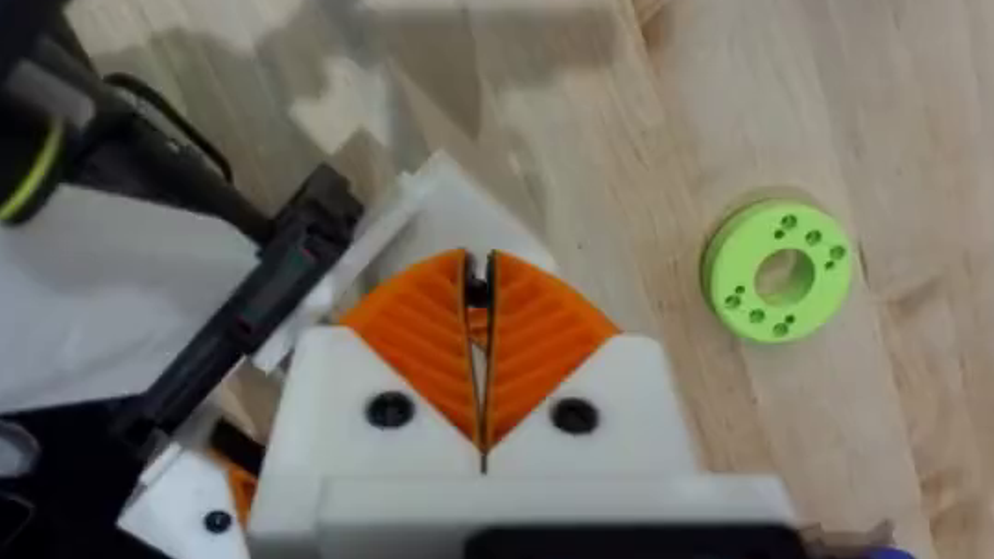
[request] Would the bright green disc go between two walls 5 cm apart? True or false?
[reply] false
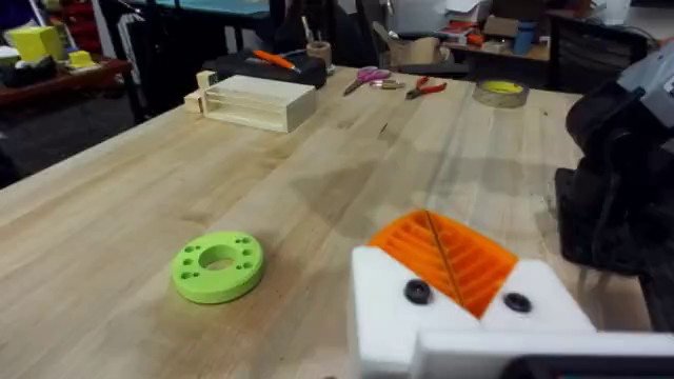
[request] Would the green disc go between two walls 4 cm apart? True or false?
[reply] false
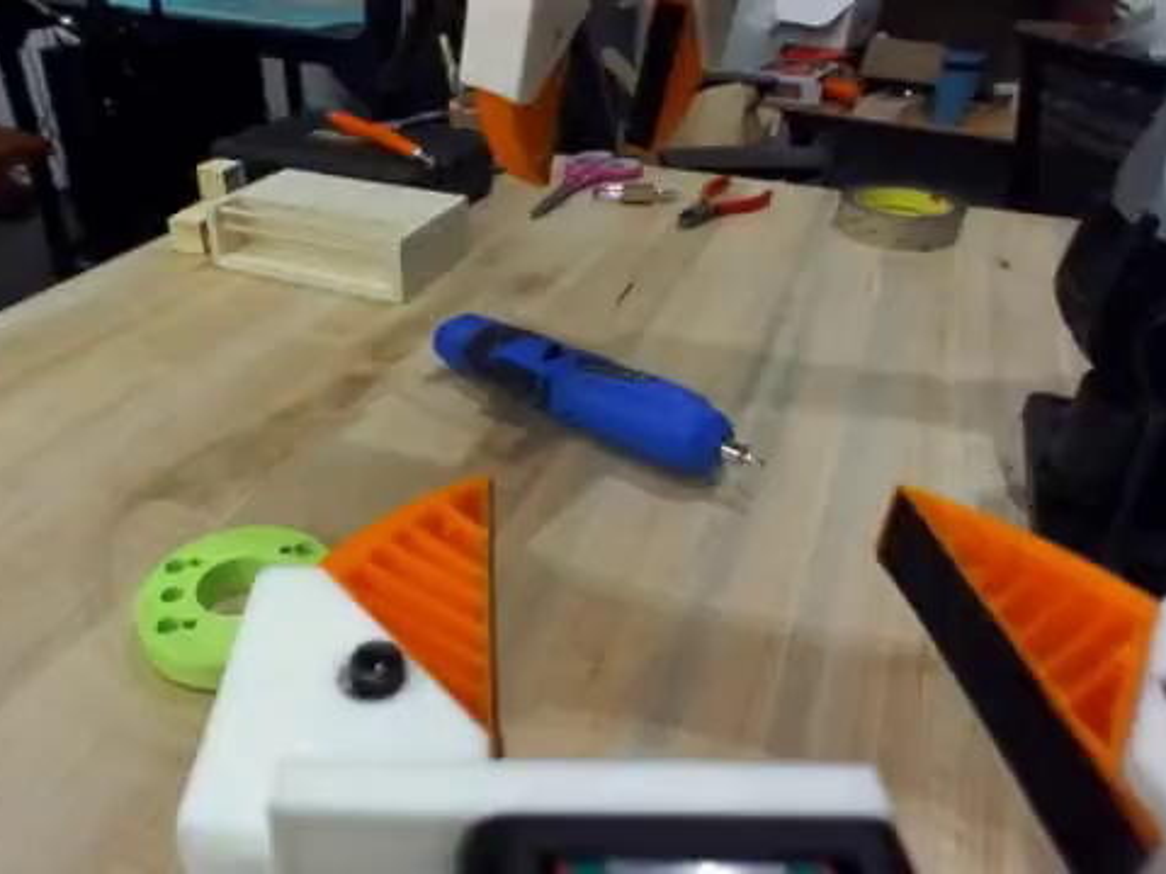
[request] Would the blue screwdriver go between two walls 2 cm apart? True or false?
[reply] false
